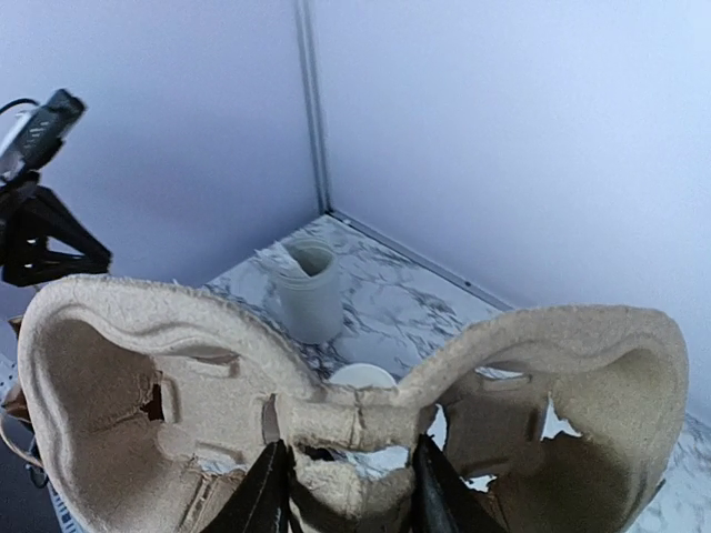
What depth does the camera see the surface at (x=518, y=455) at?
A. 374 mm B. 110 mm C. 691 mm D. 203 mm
B
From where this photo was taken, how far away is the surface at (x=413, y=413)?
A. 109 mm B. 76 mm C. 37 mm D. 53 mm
B
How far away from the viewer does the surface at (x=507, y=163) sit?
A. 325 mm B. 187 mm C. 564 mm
C
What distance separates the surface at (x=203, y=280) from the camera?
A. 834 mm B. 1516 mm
A
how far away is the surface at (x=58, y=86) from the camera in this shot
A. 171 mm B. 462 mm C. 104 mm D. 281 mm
B
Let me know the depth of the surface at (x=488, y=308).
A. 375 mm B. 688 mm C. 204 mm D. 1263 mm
B
